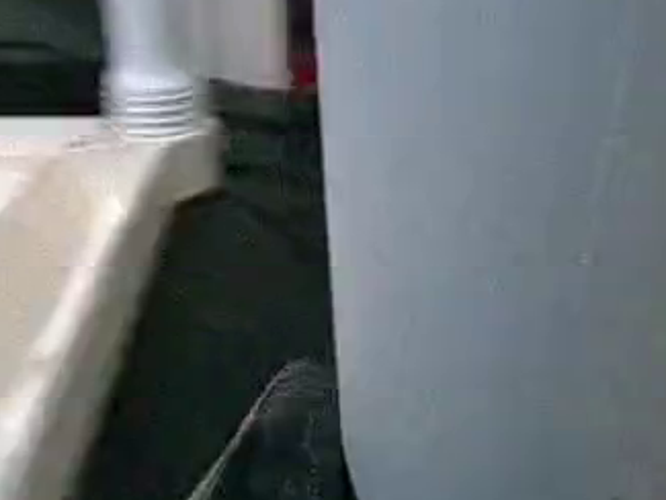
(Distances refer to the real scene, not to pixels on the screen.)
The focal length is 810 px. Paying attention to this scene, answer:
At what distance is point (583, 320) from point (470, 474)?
0.016 m

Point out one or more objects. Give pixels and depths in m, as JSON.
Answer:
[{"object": "white leg", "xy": [597, 248], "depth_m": 0.047}]

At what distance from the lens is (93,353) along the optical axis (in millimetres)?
284

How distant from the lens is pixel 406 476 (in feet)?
0.204

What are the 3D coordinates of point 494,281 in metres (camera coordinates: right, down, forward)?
(0.010, 0.002, 0.050)

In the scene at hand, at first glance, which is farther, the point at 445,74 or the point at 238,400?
the point at 238,400

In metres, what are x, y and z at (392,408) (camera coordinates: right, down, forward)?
(0.005, 0.012, 0.061)

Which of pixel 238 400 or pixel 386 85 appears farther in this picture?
pixel 238 400

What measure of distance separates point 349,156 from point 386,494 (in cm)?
2.8

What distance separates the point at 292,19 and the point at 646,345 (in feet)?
2.141

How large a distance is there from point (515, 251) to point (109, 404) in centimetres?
25.4

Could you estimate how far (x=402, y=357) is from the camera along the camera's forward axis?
58 millimetres

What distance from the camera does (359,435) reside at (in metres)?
0.066

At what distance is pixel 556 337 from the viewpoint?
5.1 cm

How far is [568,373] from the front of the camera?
0.052 metres

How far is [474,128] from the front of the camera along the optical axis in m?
0.047

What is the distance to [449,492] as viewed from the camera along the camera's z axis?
60 millimetres
